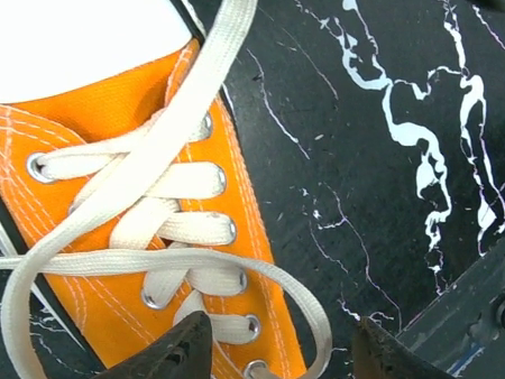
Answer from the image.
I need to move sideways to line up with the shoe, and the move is 53 millimetres to the left.
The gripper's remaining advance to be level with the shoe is 37 millimetres.
